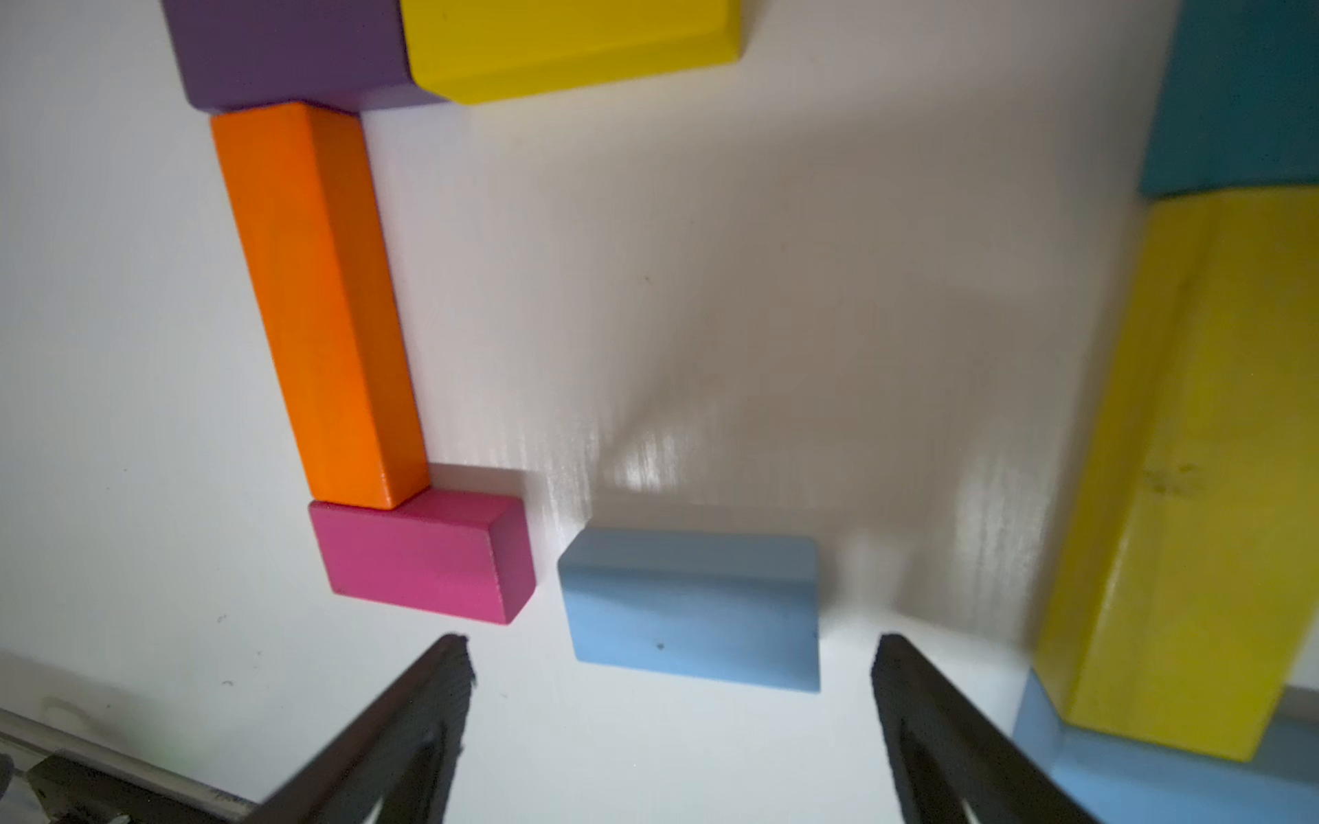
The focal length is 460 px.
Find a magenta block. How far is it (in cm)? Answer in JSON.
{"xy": [422, 556], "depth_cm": 12.5}
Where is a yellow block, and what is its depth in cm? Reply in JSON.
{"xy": [570, 43], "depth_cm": 8.1}
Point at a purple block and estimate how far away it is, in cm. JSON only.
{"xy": [286, 51], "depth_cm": 9.6}
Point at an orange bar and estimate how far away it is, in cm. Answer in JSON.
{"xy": [321, 300], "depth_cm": 10.9}
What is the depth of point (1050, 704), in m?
0.10
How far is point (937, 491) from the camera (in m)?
0.10
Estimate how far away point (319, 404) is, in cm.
11.9
